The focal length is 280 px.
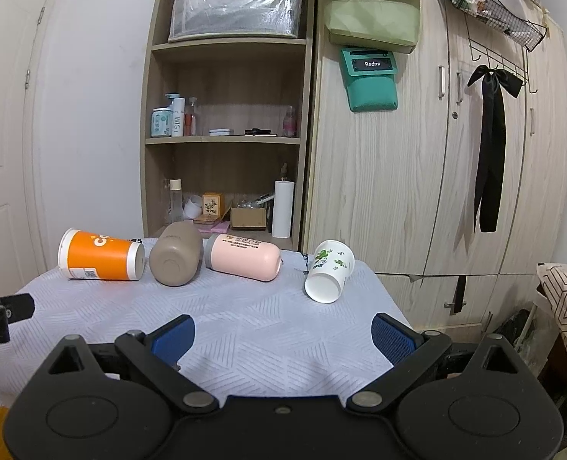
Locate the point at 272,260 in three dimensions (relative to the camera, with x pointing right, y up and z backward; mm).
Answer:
(-16, -46, -436)

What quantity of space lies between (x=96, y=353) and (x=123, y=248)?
1.215ft

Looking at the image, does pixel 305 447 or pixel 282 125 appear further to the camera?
pixel 282 125

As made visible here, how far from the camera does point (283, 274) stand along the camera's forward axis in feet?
1.562

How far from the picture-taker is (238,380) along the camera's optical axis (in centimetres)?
23.9

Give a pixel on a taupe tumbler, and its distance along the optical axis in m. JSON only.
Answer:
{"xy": [176, 254], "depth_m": 0.390}

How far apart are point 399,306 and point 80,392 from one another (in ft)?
3.133

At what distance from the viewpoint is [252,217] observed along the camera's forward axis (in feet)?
3.154

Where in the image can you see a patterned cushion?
(564, 305)

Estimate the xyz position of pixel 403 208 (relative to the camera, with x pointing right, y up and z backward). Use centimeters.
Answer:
(34.6, 6.5, -77.1)

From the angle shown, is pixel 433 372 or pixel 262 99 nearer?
pixel 433 372

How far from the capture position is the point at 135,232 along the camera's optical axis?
1237 mm

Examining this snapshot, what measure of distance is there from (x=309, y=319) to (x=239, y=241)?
0.171 meters

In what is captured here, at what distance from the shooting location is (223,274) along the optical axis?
454 mm

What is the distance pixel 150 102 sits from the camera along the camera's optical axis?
29.79 inches

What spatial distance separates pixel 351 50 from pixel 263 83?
0.460 m

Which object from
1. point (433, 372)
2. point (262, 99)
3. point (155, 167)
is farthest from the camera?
point (262, 99)

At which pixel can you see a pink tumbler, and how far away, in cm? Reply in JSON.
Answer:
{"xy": [243, 252], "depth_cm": 43.7}

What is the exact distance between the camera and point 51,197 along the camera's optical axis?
1.148 m

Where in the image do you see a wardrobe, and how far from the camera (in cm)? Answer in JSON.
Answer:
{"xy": [437, 160], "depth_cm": 73.0}

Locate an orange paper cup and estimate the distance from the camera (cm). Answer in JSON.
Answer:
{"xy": [102, 256], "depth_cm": 37.6}

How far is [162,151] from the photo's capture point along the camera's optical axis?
91.2 centimetres
